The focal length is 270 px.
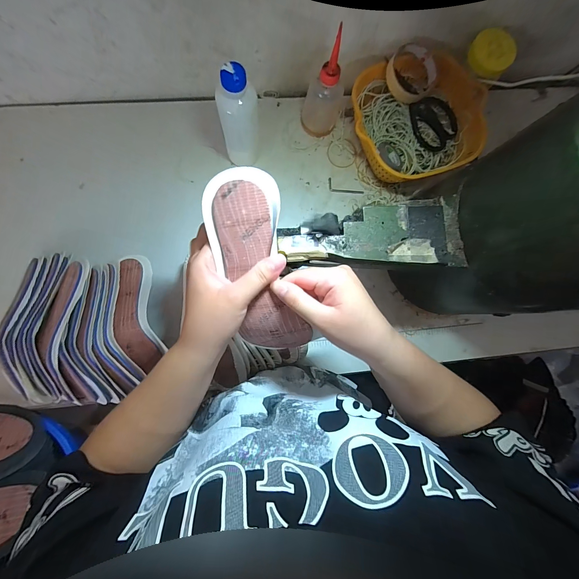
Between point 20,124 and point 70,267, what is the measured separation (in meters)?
0.268

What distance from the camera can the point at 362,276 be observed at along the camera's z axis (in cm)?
50.4

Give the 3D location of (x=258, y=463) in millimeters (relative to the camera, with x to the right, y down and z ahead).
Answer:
(-25, 143, 225)

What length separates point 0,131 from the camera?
0.453 metres

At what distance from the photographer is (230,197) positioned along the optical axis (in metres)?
0.247

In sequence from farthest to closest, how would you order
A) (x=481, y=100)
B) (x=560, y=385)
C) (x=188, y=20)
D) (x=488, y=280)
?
(x=560, y=385) > (x=481, y=100) > (x=188, y=20) > (x=488, y=280)

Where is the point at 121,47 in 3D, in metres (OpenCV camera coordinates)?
(-0.245, -0.353, 0.398)

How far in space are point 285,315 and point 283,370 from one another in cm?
16.8

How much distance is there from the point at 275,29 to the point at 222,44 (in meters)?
0.082

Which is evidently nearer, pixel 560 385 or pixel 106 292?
pixel 106 292

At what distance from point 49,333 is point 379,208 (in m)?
0.493

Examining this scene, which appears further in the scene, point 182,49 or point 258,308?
point 182,49

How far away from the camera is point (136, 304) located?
0.440m

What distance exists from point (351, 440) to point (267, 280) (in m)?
0.158

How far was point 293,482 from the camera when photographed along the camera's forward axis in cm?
22.0

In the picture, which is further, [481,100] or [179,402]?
[481,100]

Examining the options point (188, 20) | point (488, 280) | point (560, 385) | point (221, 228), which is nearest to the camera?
point (221, 228)

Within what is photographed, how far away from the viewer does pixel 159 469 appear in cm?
26.4

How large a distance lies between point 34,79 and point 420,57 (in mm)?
603

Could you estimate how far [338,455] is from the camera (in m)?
0.226

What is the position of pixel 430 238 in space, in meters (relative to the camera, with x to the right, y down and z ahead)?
(0.166, -0.060, 0.322)

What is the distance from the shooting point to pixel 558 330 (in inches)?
20.41

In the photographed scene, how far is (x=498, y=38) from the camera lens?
0.411 meters
